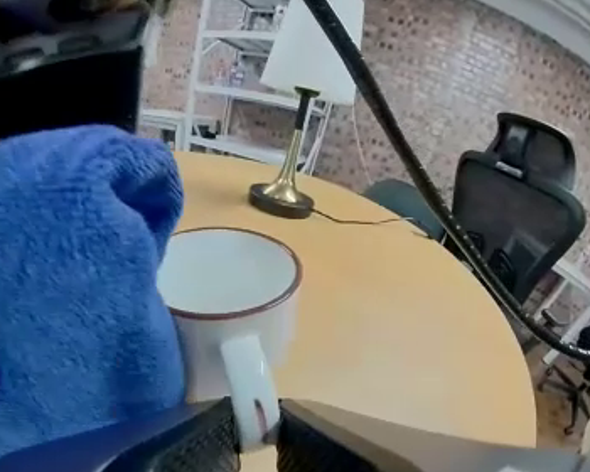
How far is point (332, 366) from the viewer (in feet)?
0.62

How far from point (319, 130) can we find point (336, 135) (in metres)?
0.15

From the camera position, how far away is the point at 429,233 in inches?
25.28

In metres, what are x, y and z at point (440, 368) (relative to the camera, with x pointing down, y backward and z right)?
(0.125, -0.219, 0.150)

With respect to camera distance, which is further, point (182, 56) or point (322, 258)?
point (182, 56)

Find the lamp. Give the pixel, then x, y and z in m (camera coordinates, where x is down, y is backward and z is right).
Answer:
(307, 49), at (-0.270, -0.340, 0.025)

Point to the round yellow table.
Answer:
[422,343]

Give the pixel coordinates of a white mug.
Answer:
(226,297)

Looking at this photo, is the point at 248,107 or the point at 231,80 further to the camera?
the point at 248,107

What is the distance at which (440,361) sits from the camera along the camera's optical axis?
22.8 centimetres

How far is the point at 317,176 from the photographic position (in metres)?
2.35

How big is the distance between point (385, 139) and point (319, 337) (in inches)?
86.29

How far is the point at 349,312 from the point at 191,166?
0.55m

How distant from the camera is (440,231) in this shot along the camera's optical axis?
962mm

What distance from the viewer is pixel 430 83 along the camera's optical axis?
184.1 cm

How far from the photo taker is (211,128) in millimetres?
2362

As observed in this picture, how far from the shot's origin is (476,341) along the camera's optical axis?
0.28 meters

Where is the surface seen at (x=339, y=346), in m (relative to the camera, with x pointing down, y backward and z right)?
(0.096, -0.211, 0.042)

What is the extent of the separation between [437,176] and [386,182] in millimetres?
1174

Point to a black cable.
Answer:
[422,176]

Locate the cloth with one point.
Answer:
[59, 300]

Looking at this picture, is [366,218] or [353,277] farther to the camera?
[366,218]
